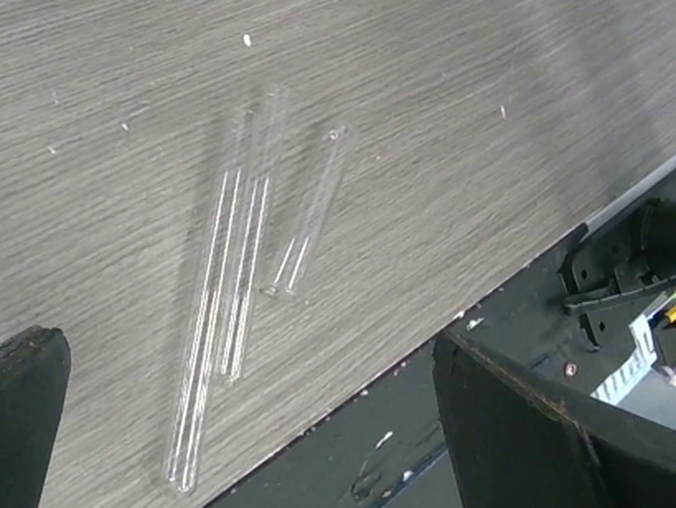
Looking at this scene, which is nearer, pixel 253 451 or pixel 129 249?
pixel 129 249

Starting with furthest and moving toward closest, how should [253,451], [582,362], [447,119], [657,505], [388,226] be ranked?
[582,362]
[447,119]
[388,226]
[253,451]
[657,505]

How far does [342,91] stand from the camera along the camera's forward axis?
355mm

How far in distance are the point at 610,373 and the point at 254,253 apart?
0.978ft

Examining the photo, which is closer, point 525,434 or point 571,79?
point 525,434

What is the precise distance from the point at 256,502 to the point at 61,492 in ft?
0.311

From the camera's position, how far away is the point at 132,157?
0.927 feet

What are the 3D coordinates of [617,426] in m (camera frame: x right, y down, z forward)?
(0.038, 0.024, 0.093)

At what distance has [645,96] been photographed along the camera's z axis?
1.738 ft

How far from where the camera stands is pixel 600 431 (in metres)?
0.089

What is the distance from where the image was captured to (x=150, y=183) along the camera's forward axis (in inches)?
11.29

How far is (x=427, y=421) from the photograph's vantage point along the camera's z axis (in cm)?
37.8

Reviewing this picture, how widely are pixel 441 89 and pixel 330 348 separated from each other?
0.565ft

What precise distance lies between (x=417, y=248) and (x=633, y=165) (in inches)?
9.09

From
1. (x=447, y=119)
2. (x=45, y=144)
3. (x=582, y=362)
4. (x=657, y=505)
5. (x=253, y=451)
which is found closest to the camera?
(x=657, y=505)

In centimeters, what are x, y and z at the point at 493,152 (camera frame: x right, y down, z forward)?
(9.7, -6.4, 42.3)

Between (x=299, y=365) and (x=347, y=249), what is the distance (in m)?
0.067

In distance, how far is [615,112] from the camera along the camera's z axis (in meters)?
0.505

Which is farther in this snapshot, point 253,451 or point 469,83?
point 469,83

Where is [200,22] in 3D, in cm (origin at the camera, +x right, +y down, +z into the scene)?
(-6.6, -11.1, 30.6)

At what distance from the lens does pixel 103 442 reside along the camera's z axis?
0.876 ft

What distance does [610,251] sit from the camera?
473mm

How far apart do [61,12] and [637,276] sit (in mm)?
411
